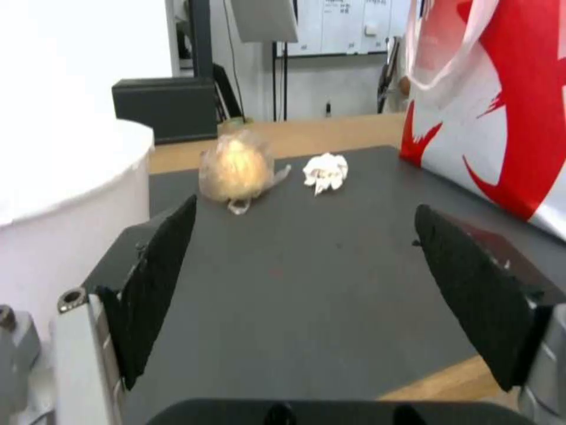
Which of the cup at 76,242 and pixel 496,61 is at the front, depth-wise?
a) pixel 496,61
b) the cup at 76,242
b) the cup at 76,242
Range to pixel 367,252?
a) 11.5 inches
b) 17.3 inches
a) 11.5 inches
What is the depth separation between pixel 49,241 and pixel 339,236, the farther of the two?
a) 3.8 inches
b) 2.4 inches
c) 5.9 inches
c) 5.9 inches
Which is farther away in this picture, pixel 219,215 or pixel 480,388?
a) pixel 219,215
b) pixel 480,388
a) pixel 219,215
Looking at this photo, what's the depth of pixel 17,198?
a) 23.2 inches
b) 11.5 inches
b) 11.5 inches
